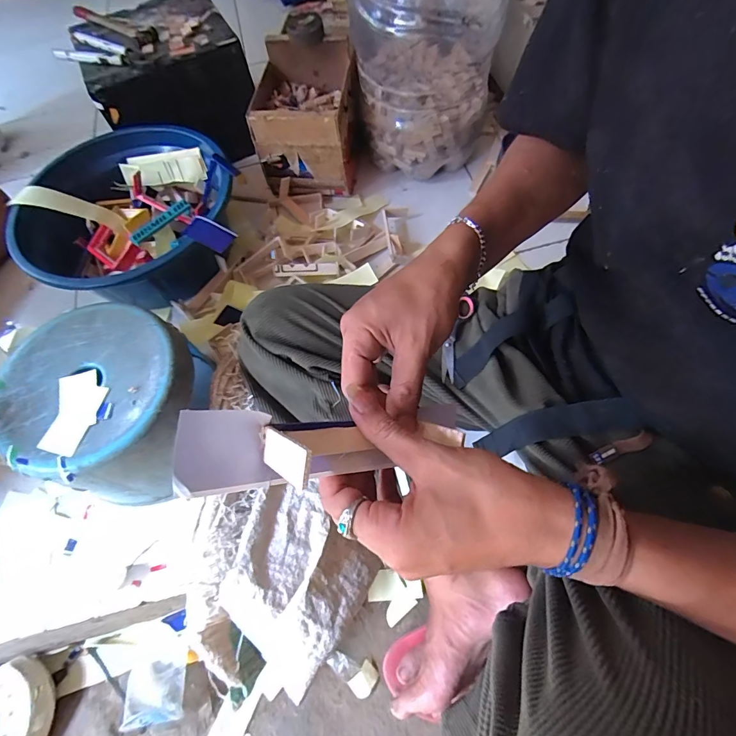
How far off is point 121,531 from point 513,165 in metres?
0.66

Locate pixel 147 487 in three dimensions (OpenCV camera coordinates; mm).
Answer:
(-287, 156, 521)

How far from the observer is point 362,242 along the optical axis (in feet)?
2.42

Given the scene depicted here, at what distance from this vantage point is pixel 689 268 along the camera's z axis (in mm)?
255

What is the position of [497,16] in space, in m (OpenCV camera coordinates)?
(0.196, -0.531, 0.602)

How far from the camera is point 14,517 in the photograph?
573 millimetres

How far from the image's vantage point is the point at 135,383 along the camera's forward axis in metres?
0.47

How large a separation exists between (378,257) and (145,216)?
0.41 m

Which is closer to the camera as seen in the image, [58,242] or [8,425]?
[8,425]

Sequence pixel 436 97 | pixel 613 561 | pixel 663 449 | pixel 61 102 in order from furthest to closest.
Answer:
pixel 61 102 → pixel 436 97 → pixel 663 449 → pixel 613 561

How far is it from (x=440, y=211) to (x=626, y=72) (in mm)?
561

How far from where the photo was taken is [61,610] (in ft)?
1.71

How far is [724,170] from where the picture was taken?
0.660 ft

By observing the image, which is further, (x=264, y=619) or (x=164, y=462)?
(x=164, y=462)

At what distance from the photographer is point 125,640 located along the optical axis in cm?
58.7

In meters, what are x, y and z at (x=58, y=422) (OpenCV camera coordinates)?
(-0.351, 0.061, 0.454)

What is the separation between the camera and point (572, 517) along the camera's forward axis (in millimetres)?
199

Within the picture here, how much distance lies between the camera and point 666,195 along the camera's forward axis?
9.45 inches

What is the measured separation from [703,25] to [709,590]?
268mm

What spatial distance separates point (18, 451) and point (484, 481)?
507 mm

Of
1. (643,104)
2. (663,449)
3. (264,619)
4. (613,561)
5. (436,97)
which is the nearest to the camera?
(613,561)

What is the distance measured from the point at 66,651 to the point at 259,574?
0.42 meters
